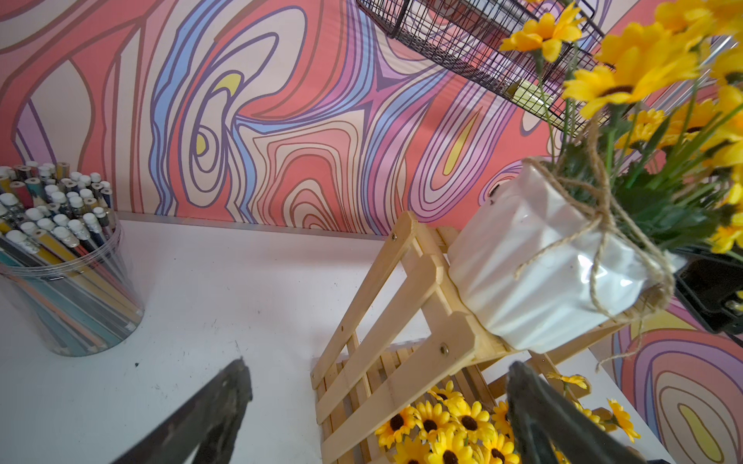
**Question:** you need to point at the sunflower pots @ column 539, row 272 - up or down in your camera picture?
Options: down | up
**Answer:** up

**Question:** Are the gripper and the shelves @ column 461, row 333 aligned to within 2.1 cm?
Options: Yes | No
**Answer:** No

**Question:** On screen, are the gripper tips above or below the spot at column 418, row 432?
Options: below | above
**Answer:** above

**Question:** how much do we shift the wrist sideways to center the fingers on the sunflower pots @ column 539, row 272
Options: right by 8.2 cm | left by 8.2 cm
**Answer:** right by 8.2 cm

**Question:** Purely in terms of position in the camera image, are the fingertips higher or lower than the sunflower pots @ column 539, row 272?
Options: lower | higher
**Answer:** lower

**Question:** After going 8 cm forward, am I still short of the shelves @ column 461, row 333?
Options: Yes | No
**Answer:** No

